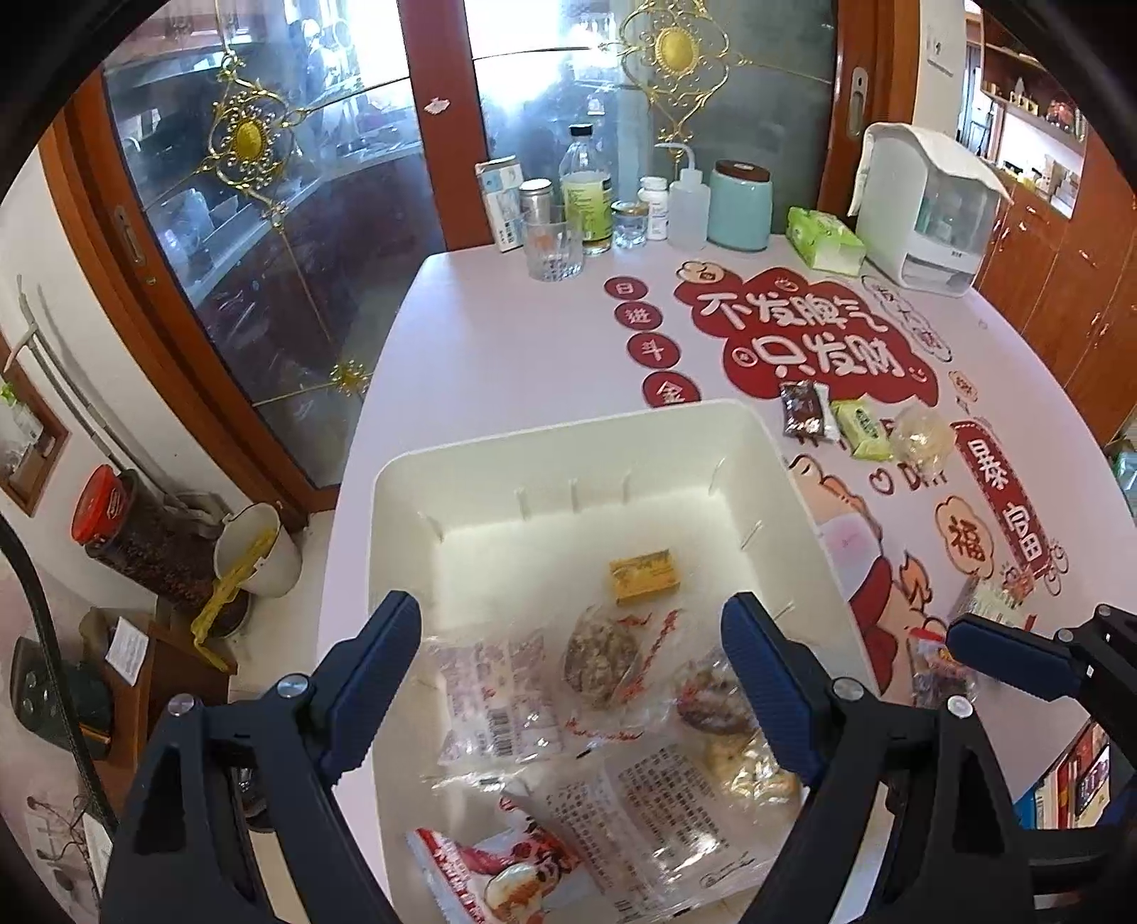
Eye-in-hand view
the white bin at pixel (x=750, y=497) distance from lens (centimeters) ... 27.7
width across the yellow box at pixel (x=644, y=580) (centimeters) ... 2.9
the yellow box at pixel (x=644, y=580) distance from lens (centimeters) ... 27.1
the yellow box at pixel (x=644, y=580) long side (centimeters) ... 4.4
